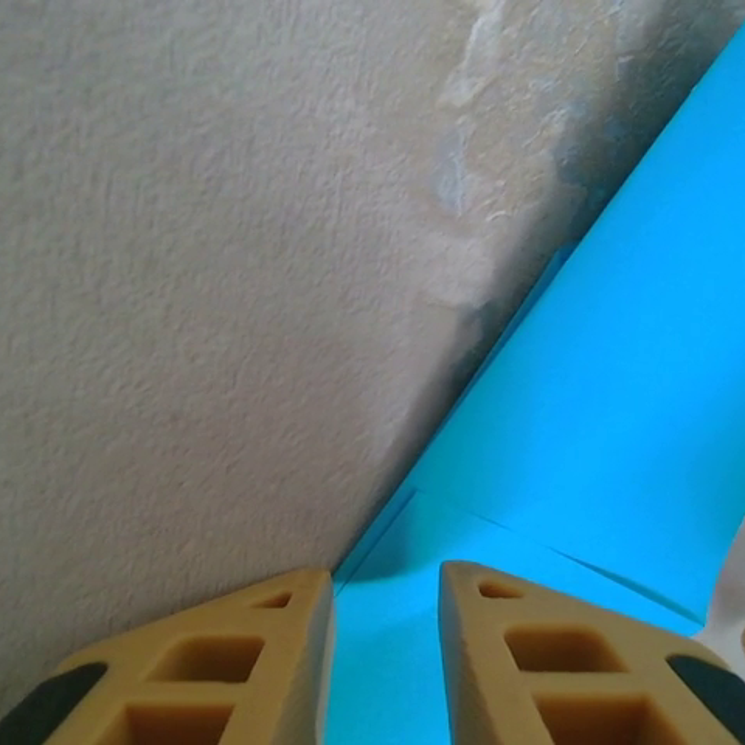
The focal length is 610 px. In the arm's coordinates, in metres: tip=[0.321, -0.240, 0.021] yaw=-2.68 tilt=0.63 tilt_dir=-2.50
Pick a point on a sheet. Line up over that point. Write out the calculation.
Sheet: at (660, 357)
Where the gripper would land: (374, 584)
Error right in the image ≈ 0.062 m
Error up in the image ≈ 0.027 m
Image right, in the arm's axes = (cos(yaw), sin(yaw)) = (cos(-2.68), sin(-2.68)) = (-0.895, -0.445)
Image up, in the arm's axes = (-sin(yaw), cos(yaw)) = (0.445, -0.895)
Move = error right × image right + error up × image up = 0.062 × (-0.895, -0.445) + 0.027 × (0.445, -0.895) = (-0.043, -0.052) m
Target = tip + move = (0.321, -0.240) + (-0.043, -0.052) = (0.278, -0.292) m
Length of the move = √((-0.043)² + (-0.052)²) = 0.067 m
Lined up to begin with (within 0.02 m)? 0.067 ≥ 0.02, so no
